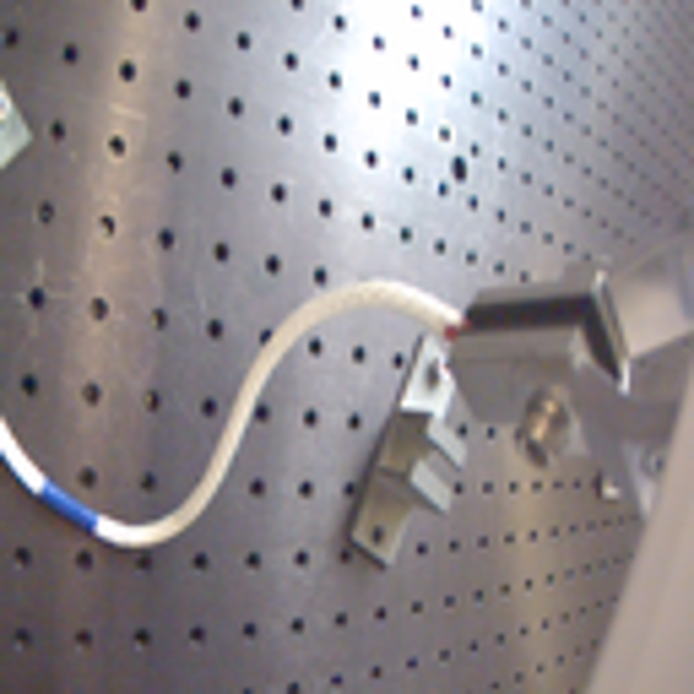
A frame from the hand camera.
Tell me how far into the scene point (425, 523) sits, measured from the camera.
Roughly 30.0 centimeters.
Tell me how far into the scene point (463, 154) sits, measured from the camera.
Roughly 31.7 centimeters.
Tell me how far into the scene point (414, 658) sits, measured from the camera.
Roughly 29.8 centimeters.
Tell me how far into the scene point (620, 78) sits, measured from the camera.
Roughly 42.9 centimeters.
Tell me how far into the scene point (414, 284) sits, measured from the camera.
Roughly 29.5 centimeters.
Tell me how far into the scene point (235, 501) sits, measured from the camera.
Roughly 23.8 centimeters.
